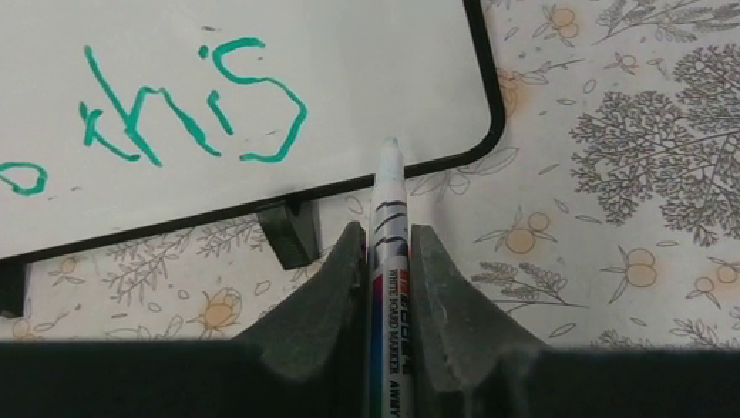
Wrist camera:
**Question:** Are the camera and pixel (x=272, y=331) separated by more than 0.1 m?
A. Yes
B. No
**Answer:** B

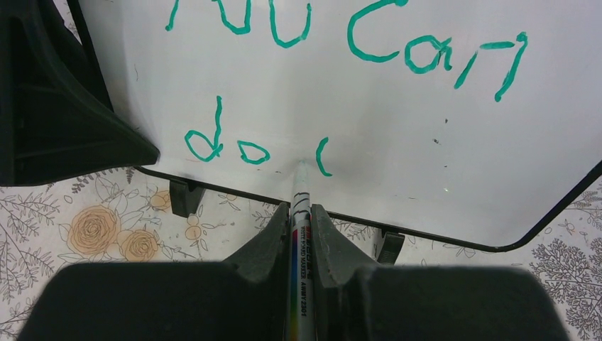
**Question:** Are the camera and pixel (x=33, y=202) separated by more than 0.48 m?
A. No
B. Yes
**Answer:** A

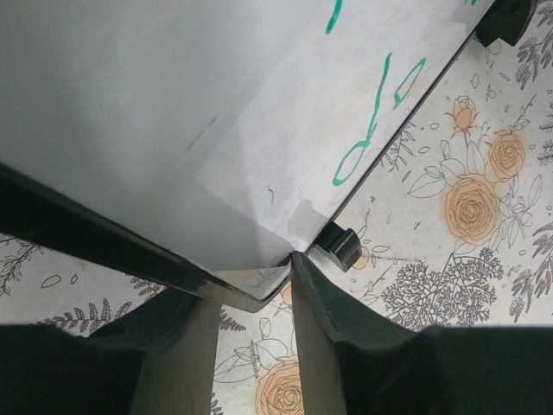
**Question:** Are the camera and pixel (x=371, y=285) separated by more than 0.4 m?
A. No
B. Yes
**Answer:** A

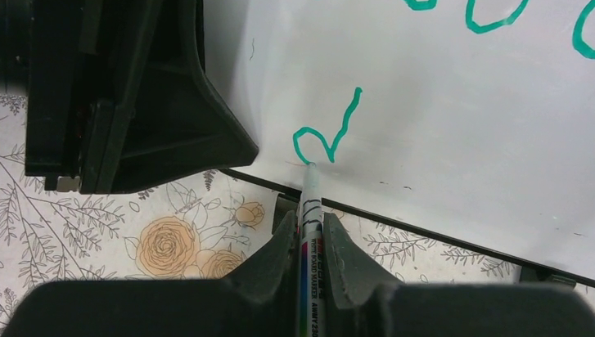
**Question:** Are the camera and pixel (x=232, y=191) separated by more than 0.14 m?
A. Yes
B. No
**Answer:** A

